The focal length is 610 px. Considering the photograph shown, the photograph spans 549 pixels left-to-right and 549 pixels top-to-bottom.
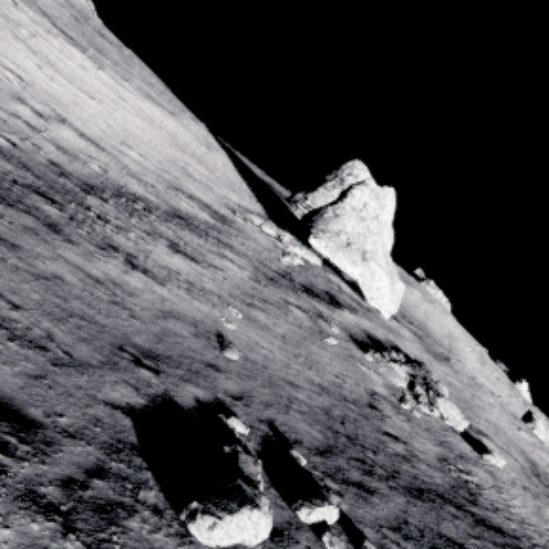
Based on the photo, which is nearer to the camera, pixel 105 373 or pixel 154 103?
pixel 105 373

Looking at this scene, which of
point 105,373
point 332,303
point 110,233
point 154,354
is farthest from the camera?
point 332,303

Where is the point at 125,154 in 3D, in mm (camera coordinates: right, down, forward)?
(-6259, -5138, 25289)

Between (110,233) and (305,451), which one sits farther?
(110,233)

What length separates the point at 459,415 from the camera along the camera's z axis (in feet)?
73.0

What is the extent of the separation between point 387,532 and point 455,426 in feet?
34.5

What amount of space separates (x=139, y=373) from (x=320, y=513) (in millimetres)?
4106

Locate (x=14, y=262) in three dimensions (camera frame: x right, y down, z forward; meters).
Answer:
(-5.21, -0.28, 12.17)

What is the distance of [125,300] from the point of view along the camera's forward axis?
14321mm

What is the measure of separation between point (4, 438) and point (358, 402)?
491 inches

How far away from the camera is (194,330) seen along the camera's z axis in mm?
15355

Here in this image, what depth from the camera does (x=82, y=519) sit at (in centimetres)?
725

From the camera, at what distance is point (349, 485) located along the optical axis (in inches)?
518

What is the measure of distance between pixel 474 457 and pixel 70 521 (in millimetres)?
16584

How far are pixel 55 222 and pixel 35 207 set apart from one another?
2.12ft

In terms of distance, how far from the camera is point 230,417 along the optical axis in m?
12.1

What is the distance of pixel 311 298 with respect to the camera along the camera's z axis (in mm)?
25760

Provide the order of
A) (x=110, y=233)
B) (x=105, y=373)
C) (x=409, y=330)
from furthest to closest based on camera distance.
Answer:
(x=409, y=330), (x=110, y=233), (x=105, y=373)

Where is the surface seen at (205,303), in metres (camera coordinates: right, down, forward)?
(-1.98, 0.79, 17.55)

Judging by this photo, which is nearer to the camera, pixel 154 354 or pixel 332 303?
pixel 154 354

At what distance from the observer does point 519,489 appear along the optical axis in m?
21.0

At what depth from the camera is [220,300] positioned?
18691 mm

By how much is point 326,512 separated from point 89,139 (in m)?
18.0
